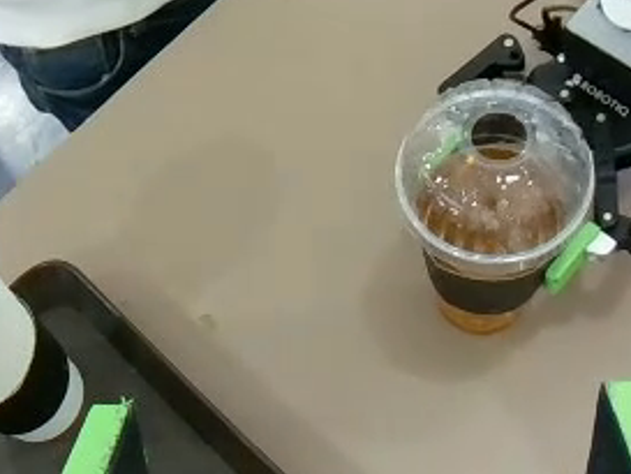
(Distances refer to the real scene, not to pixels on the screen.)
| Euclidean distance point (88, 135) to point (373, 347) | 26.3 cm. |
| spatial distance point (216, 267) to point (613, 262) | 25.6 cm. |
| nearest to cam (point (21, 158)|point (65, 442)) | Point (65, 442). |
| less depth (point (88, 135) vs point (373, 347)) | Point (373, 347). |
| distance between point (333, 447) and point (65, 442) | 16.7 cm. |
